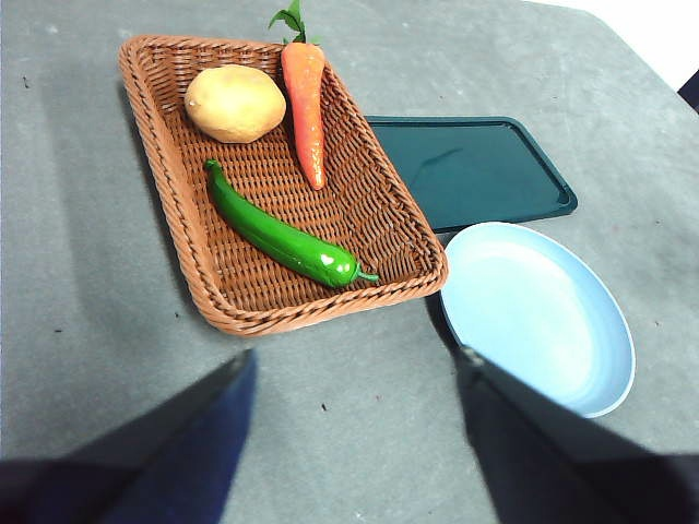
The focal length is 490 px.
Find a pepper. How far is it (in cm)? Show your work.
Position in the image: (282, 234)
Endpoints: (208, 185), (352, 283)
Apparent span = sqrt((352 - 208)^2 + (283 - 185)^2) = 174 px
Actual span: about 14.0 cm
Distance = focal length * actual span / apparent span = 490 * 14.0 / 174 = 39.4 cm
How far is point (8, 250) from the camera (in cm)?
33.6
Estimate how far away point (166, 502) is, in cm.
8.2
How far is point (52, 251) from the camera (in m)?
0.35
